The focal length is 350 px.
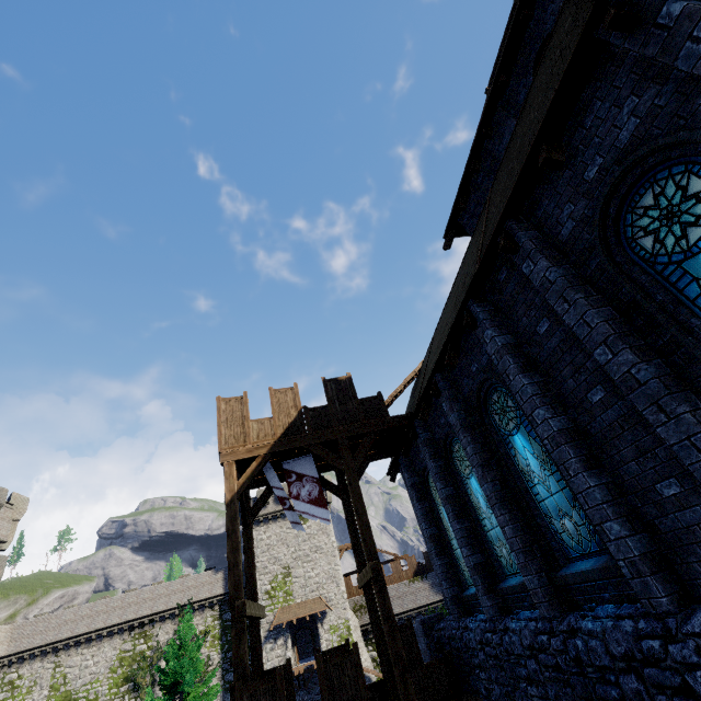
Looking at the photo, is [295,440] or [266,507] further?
[266,507]

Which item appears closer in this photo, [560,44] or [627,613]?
[627,613]

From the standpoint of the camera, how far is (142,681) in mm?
34219

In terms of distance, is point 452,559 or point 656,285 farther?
point 452,559

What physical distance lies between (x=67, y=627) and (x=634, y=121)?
5556cm

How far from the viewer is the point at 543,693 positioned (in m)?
7.12

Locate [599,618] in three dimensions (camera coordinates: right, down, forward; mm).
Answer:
(4252, 4569, 5980)

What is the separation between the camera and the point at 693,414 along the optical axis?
407 cm

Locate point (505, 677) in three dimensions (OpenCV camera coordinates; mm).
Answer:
(3859, 8140, 8727)

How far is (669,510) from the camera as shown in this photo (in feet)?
15.8

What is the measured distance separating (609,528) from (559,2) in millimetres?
11551

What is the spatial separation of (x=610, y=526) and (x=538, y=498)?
233cm

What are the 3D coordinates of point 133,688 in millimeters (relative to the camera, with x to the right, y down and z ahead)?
(-21207, 32959, 34188)

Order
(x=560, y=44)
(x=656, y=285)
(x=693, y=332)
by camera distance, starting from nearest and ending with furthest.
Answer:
(x=693, y=332) → (x=656, y=285) → (x=560, y=44)

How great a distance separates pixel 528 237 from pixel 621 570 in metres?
5.59

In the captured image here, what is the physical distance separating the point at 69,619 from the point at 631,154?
2179 inches

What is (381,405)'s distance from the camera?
1312 centimetres

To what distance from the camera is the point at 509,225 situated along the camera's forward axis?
20.9ft

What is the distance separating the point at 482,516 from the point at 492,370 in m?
4.57

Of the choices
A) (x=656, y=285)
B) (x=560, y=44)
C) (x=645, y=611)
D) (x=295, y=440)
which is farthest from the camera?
(x=295, y=440)

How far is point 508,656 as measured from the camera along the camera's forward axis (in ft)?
28.1

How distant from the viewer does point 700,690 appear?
13.8ft

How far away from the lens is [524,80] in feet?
32.2
